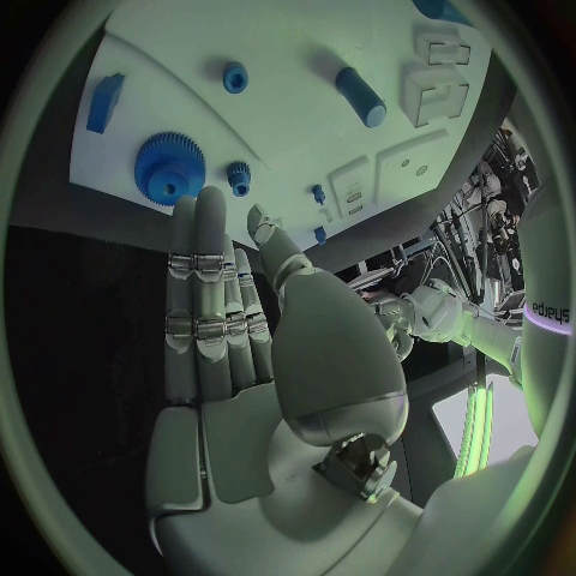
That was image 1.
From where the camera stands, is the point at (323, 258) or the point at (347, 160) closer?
point at (347, 160)
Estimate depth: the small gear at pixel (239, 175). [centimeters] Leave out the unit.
13
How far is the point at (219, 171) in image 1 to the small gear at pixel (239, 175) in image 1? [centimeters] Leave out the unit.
2
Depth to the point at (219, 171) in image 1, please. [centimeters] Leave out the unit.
13
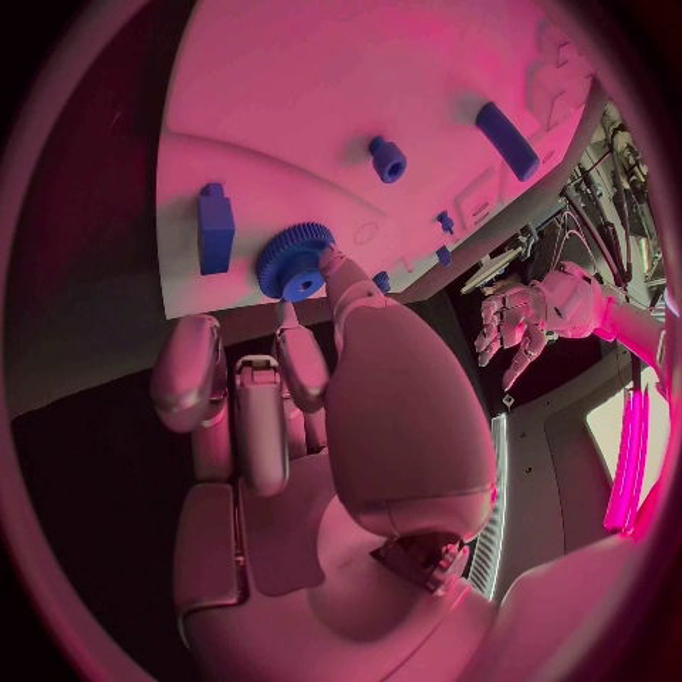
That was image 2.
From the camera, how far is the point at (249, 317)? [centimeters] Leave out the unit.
18
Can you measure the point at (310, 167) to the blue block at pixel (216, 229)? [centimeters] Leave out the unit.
4
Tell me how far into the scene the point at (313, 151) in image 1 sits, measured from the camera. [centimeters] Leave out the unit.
14
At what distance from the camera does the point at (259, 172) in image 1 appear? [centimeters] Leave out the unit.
15
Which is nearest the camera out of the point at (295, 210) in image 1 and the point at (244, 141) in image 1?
point at (244, 141) in image 1
